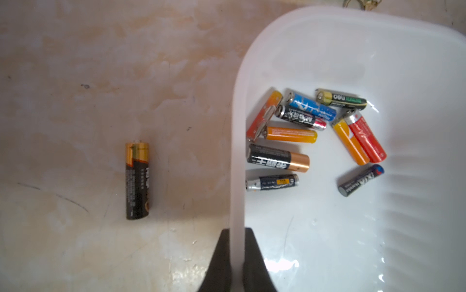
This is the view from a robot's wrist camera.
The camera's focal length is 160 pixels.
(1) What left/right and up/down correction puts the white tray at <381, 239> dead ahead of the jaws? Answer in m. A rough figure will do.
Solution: 0.14 right, 0.05 down
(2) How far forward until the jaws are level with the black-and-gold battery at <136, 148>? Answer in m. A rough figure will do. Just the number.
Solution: 0.04
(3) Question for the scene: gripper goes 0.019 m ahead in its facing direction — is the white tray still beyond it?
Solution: yes
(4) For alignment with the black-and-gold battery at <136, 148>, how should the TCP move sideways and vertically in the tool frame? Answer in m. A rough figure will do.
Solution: 0.07 left, 0.04 up
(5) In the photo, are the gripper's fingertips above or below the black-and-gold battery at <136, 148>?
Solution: below
